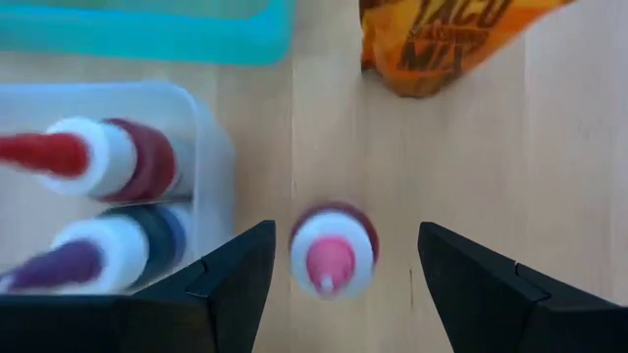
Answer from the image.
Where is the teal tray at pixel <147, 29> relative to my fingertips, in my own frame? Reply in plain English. Reaching the teal tray at pixel <147, 29> means the fingers travel 10 cm left, 7 cm up and 8 cm forward.
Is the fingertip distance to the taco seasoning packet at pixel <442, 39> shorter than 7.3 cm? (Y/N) N
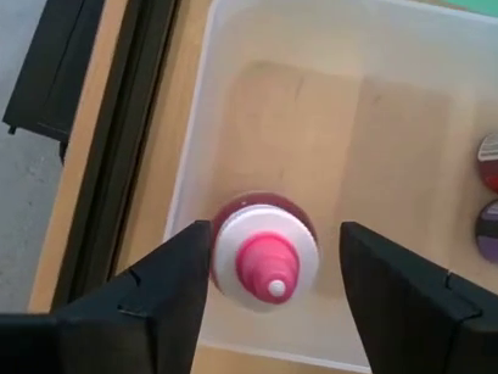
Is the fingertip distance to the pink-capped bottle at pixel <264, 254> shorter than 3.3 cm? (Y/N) Y
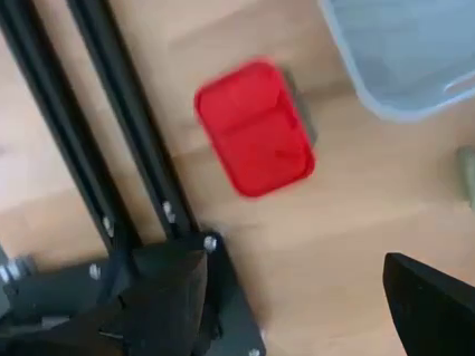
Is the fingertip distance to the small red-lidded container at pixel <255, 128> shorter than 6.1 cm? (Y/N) N
